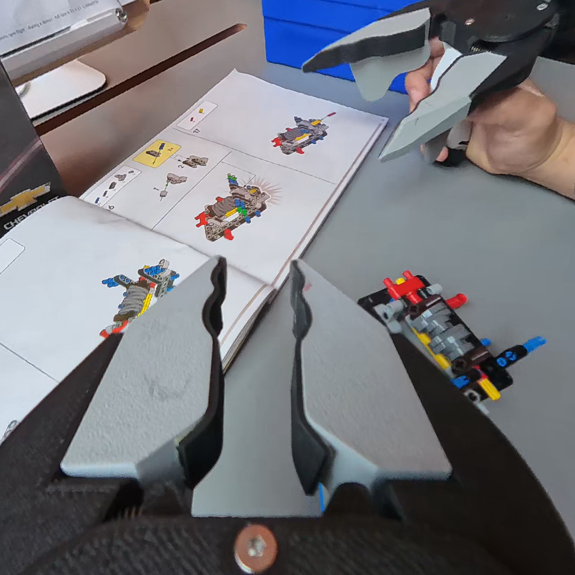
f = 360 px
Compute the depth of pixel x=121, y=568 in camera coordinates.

~4.5 cm

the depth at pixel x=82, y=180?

~31.5 cm

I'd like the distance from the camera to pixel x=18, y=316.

~22.4 cm

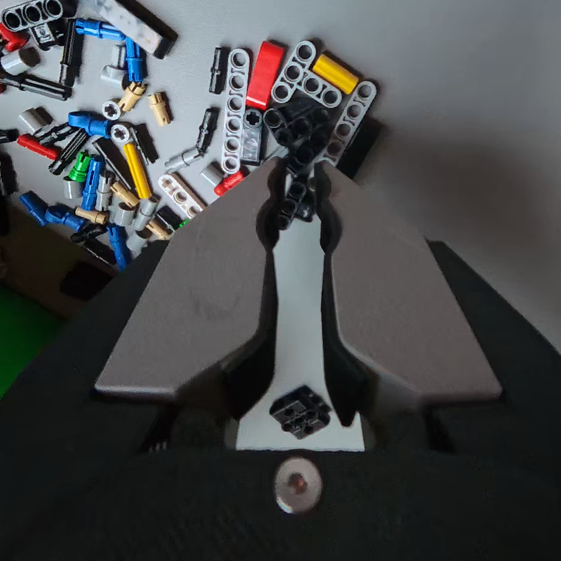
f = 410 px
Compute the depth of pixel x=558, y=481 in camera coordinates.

~5.8 cm

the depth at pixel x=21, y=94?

~15.2 cm

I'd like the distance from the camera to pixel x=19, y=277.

~20.3 cm

